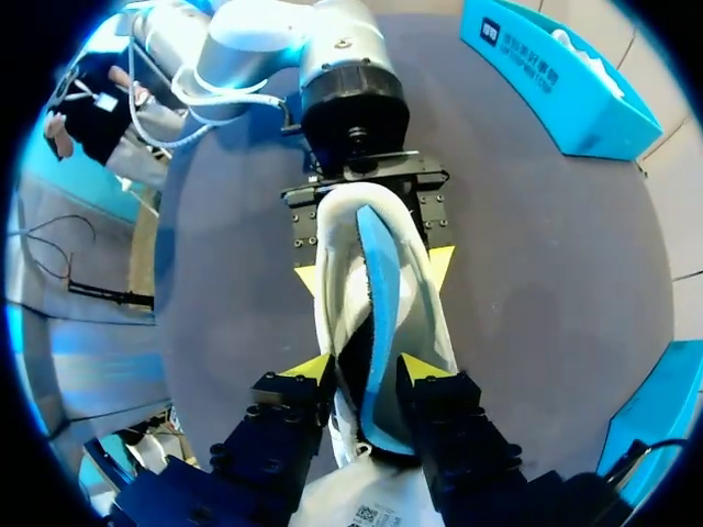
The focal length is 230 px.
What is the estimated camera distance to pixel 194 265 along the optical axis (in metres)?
0.240

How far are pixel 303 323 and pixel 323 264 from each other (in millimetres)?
109

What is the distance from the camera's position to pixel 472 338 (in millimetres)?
191

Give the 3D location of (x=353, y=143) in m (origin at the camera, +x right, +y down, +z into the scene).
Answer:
(-0.009, -0.081, 0.131)

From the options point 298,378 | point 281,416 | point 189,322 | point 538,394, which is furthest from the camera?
point 189,322

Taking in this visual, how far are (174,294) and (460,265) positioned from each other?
36.0cm

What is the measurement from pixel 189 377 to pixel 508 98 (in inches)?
24.14

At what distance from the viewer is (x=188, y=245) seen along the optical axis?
24.7 cm

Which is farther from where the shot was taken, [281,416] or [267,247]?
[267,247]

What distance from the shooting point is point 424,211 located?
17.0 centimetres

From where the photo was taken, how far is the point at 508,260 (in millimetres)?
199

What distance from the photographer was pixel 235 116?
214mm

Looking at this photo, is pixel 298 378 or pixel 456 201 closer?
pixel 298 378

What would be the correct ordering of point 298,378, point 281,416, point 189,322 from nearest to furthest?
point 281,416 → point 298,378 → point 189,322

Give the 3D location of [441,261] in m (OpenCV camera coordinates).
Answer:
(0.055, -0.006, 0.165)

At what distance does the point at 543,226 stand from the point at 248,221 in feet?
1.097

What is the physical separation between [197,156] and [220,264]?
0.737 ft

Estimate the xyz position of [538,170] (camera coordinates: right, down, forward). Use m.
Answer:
(0.214, -0.124, 0.210)

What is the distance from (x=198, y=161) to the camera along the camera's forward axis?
0.275 meters

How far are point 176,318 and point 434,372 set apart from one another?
1.060 feet

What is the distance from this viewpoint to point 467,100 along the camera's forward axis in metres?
0.238

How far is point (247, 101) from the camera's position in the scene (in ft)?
0.554

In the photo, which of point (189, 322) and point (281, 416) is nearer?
point (281, 416)
